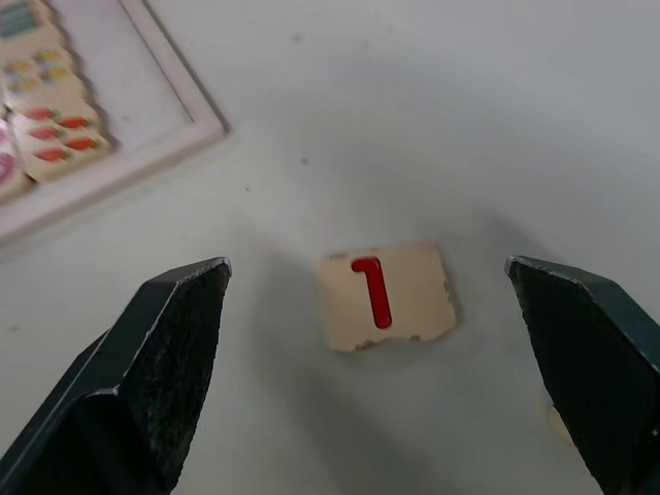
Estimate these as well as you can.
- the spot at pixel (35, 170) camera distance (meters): 0.133
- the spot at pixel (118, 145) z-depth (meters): 0.139
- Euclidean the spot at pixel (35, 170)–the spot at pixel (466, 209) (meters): 0.142
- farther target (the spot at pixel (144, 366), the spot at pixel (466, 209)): spot at pixel (466, 209)
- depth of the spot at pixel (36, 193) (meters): 0.131
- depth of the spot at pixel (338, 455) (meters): 0.095
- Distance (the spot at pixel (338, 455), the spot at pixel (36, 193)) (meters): 0.125
